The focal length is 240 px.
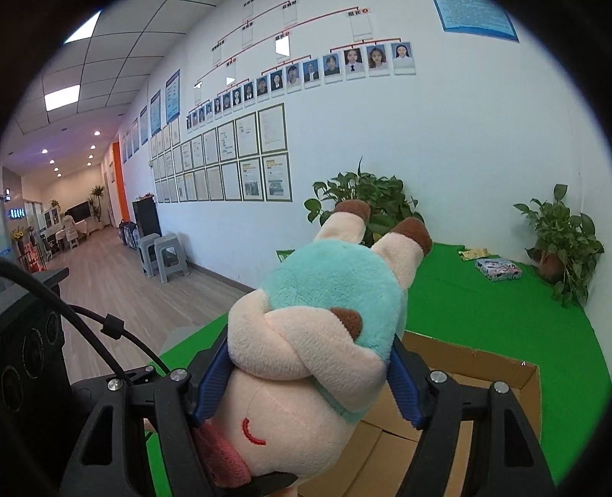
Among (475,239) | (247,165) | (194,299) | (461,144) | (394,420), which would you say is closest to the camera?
(394,420)

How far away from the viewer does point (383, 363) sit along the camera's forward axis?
0.287 ft

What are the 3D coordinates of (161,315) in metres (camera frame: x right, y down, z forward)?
(-1.274, 0.449, 1.718)

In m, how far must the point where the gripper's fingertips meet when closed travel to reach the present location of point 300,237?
1.438

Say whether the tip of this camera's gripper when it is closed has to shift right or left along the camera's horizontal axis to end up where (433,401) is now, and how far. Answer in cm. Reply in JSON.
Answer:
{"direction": "right", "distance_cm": 4.0}

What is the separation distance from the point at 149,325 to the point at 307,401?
6.740 ft

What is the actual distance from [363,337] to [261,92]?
5.574ft

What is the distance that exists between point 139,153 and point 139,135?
31.9 cm

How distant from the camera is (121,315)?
169.2 centimetres

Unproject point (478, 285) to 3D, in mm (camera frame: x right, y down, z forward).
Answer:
(573, 74, 638)

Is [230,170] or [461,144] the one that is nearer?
[461,144]

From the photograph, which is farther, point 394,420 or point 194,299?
point 194,299

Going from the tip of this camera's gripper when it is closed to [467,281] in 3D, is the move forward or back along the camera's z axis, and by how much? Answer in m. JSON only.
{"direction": "forward", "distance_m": 0.537}

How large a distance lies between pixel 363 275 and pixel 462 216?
1108 mm

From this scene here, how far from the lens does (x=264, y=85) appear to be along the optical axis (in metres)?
1.220

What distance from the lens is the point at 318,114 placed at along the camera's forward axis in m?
1.137

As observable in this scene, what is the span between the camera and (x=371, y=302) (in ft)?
0.321

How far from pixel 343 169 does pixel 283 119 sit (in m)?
0.529

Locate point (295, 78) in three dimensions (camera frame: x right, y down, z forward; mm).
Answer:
(-77, -1115, 1092)

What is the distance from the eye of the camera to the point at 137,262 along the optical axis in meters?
2.870

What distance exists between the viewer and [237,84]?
1328 millimetres

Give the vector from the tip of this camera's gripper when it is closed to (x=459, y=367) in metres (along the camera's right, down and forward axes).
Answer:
(0.307, 0.177, 0.243)

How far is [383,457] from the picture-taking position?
243mm

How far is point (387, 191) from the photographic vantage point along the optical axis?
3.116 feet

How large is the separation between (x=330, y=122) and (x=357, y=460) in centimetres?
137.1

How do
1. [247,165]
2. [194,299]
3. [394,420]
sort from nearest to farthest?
[394,420], [247,165], [194,299]

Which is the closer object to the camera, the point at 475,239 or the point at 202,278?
the point at 475,239
